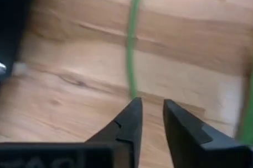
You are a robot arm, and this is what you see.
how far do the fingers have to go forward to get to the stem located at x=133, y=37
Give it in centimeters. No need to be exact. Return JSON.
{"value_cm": 6}

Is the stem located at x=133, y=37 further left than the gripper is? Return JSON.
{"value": true}

